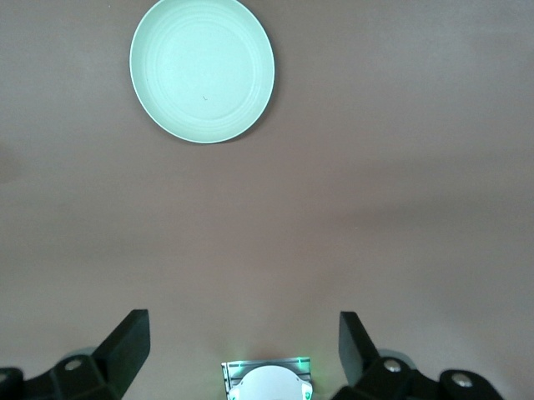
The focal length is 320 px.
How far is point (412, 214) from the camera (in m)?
0.61
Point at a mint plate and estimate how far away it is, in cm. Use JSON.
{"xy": [202, 68], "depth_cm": 52.4}
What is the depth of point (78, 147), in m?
0.56
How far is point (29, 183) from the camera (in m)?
0.58
